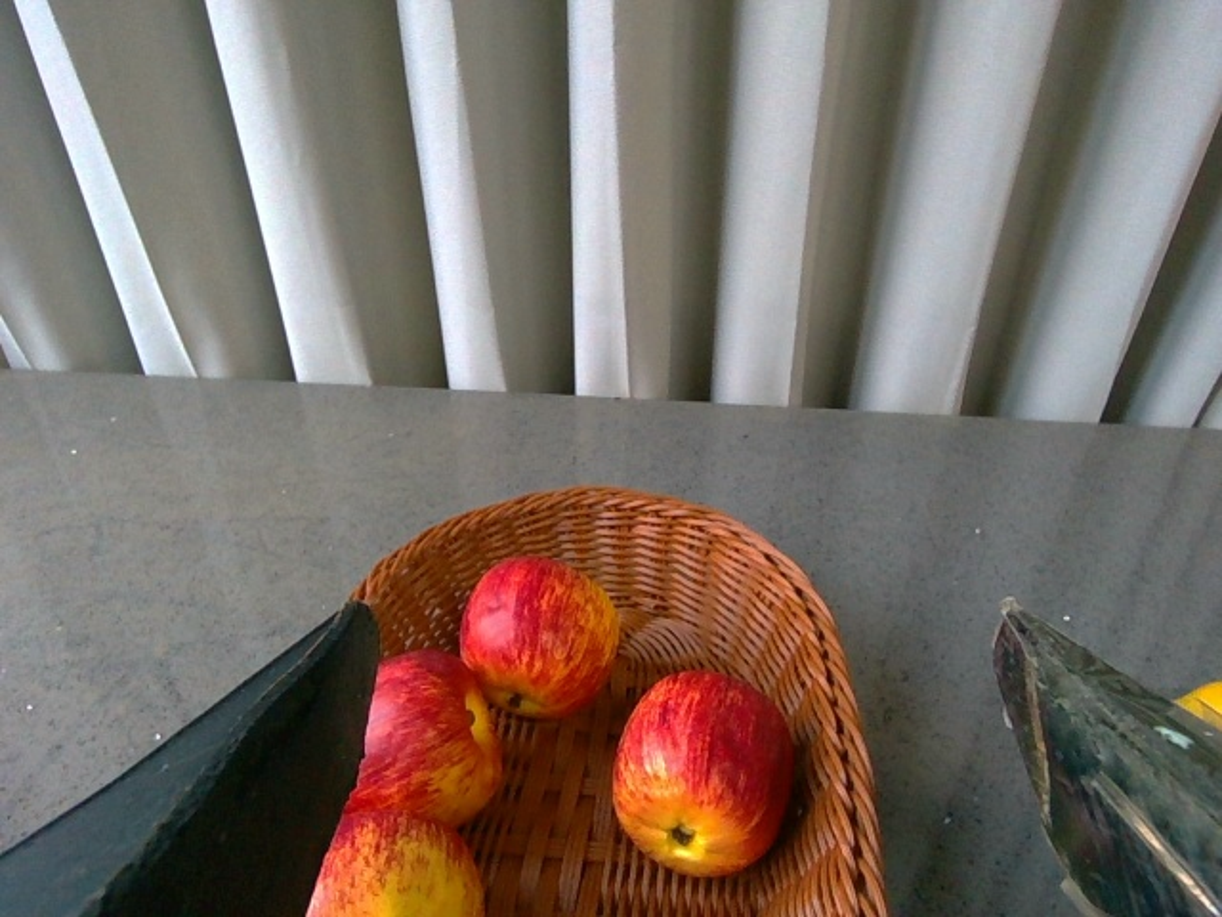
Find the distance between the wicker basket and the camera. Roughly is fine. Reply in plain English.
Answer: Roughly 419 millimeters.
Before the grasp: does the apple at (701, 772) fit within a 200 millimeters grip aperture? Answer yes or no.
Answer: yes
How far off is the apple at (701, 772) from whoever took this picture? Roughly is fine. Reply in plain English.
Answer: Close to 271 millimeters.
